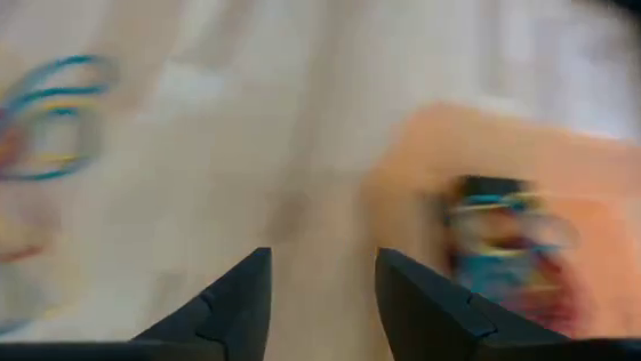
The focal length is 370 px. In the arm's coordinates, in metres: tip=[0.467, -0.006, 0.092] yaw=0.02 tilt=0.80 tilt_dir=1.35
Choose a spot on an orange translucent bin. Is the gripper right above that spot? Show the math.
Orange translucent bin: pixel (595, 176)
Where the gripper would land: (269, 312)
Error right in the picture ≈ 0.228 m
Error up in the picture ≈ 0.098 m
Picture right, in the arm's axes = (cos(yaw), sin(yaw)) = (cos(0.02), sin(0.02)) = (1.000, 0.020)
Picture up, in the arm's axes = (-sin(yaw), cos(yaw)) = (-0.020, 1.000)
Move = error right * picture right + error up * picture up = 0.228 * (1.000, 0.020) + 0.098 * (-0.020, 1.000) = (0.226, 0.103) m
Target = tip + move = (0.467, -0.006) + (0.226, 0.103) = (0.693, 0.097) m
Distance to move = sqrt(0.226^2 + 0.103^2) = 0.248 m
Lined up (within 0.02 m)? 0.248 >= 0.02, so no
